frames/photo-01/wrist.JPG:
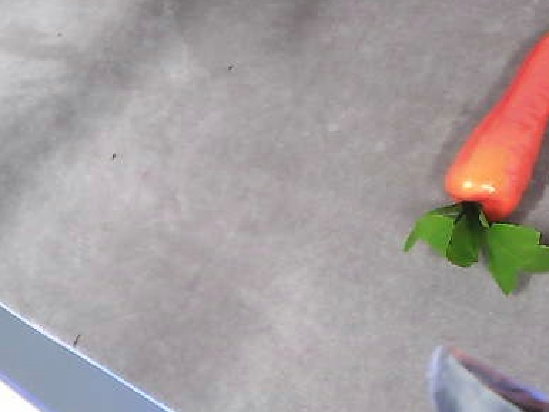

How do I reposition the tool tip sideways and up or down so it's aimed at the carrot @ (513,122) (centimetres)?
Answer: 16.9 centimetres to the right, then 0.4 centimetres up
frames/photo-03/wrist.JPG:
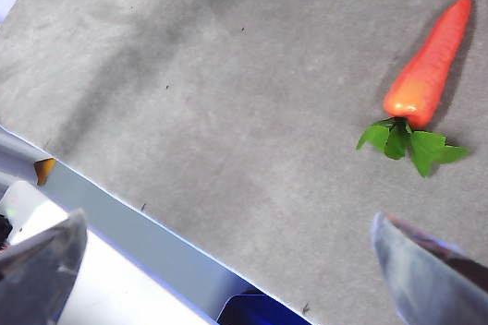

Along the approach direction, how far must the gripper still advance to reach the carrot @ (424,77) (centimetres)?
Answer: 23.6 centimetres
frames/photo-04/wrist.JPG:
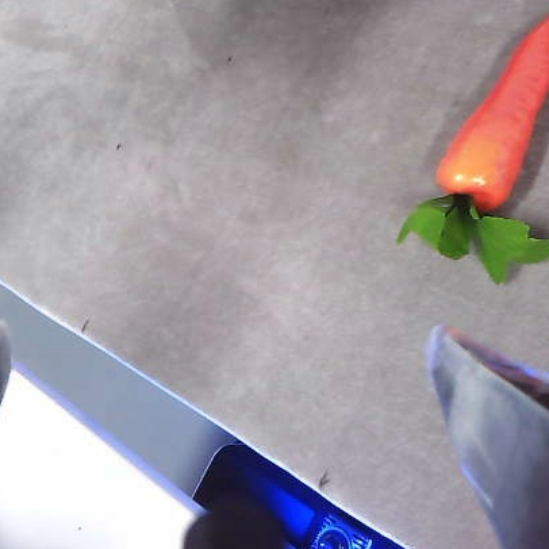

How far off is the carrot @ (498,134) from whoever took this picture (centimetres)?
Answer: 34.6 centimetres
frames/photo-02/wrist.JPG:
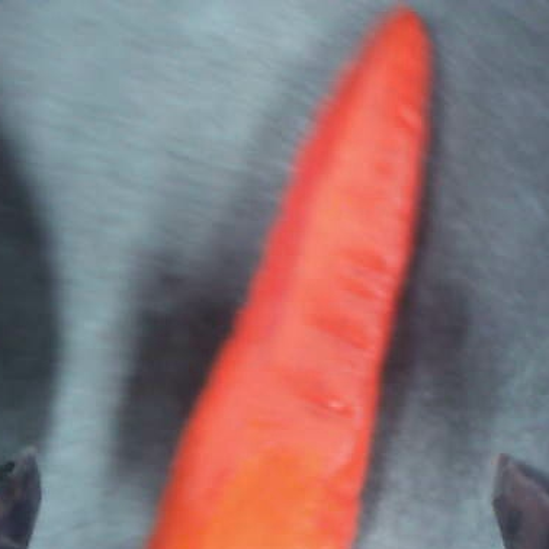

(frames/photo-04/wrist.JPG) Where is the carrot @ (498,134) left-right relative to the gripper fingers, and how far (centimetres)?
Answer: 15.5 centimetres to the right
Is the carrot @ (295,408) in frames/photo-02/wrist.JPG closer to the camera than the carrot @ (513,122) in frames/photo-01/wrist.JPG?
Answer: Yes
